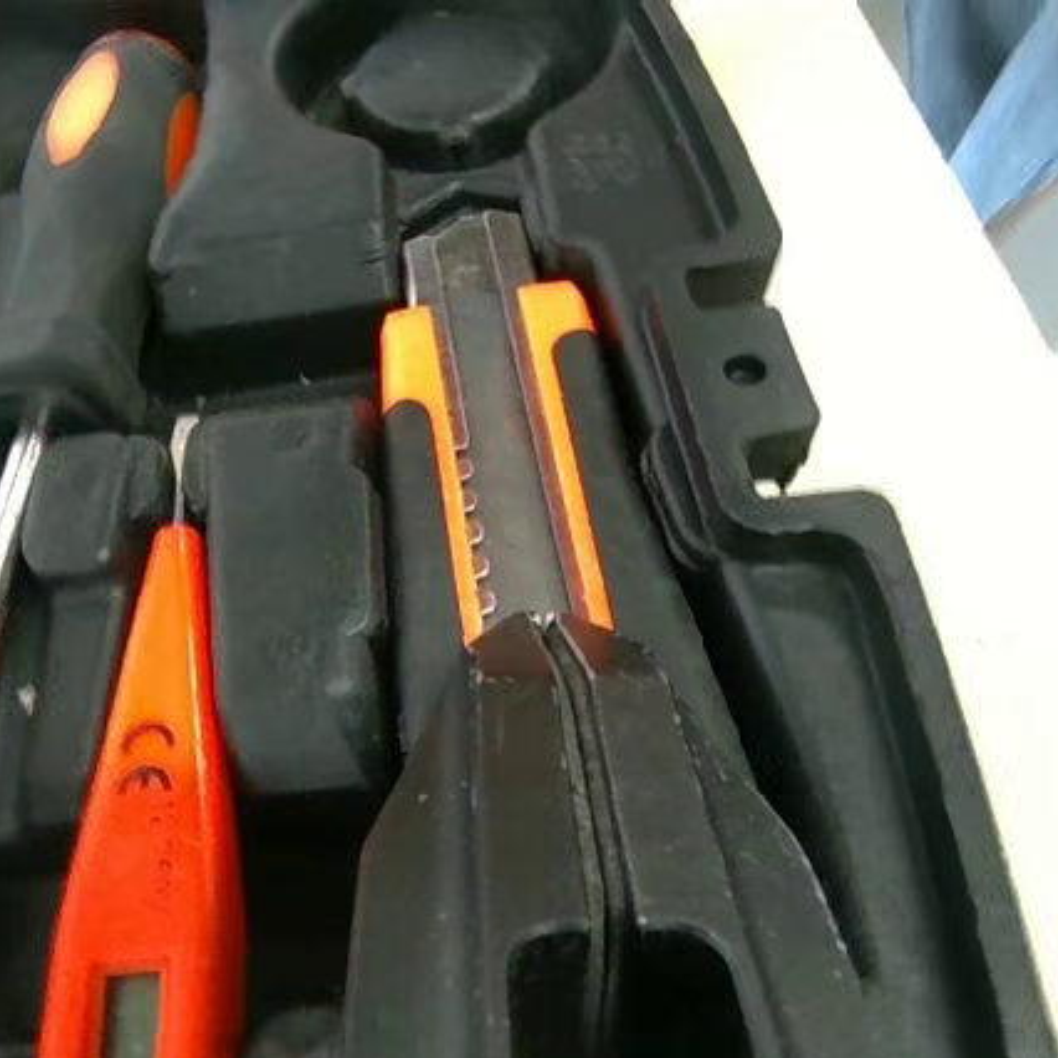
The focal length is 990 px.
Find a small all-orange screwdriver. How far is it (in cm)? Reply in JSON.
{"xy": [142, 1029], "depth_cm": 8.6}
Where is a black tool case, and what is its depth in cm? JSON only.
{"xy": [644, 907], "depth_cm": 5.9}
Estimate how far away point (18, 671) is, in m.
0.108
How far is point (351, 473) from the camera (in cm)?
11.4
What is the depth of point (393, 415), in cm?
11.9
